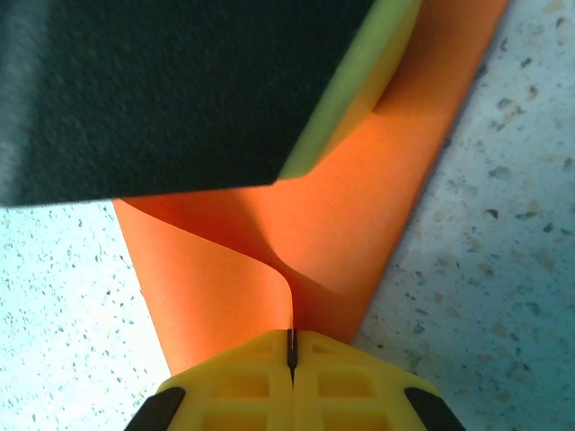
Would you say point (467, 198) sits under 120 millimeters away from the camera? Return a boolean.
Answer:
True
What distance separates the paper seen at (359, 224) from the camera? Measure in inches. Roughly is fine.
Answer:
Around 3 inches.
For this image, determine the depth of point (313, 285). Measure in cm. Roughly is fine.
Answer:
Around 9 centimeters.
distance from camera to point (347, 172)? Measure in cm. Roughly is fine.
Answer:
Around 8 centimeters.
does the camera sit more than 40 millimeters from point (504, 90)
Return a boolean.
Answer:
True
